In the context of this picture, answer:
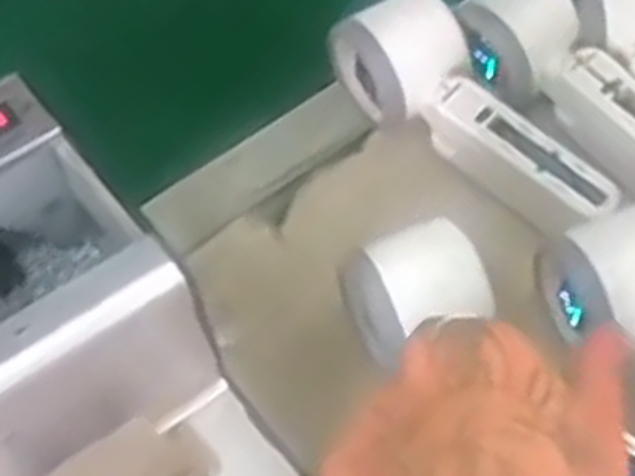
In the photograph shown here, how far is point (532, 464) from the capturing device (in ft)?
1.12

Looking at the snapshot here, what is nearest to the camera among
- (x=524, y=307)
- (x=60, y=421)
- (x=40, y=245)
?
(x=60, y=421)

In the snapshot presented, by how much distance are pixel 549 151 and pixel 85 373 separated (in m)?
0.24

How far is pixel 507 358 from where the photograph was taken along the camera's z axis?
363 millimetres

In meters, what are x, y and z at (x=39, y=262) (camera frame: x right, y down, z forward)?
(-0.107, 0.009, 0.450)

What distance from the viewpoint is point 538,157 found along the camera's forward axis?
1.693 ft

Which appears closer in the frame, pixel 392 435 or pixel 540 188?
pixel 392 435

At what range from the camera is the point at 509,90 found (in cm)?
56.5

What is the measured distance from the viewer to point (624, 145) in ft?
1.74

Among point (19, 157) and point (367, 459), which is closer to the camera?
point (367, 459)

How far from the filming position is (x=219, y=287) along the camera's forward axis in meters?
0.53

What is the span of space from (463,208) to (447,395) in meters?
0.20

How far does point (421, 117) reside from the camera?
0.56 metres

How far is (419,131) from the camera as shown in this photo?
57.3 cm

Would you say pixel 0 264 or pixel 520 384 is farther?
pixel 0 264

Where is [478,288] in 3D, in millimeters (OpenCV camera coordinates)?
(66, 21, 469)

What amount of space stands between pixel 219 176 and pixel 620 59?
208mm

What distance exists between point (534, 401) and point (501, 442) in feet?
0.07

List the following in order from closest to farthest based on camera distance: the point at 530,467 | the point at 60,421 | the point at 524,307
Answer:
1. the point at 530,467
2. the point at 60,421
3. the point at 524,307

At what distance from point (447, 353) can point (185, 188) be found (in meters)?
0.25

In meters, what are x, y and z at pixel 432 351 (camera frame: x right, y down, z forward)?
(0.036, 0.036, 0.363)

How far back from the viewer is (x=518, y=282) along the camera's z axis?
1.704 feet

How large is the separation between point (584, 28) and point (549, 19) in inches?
0.72
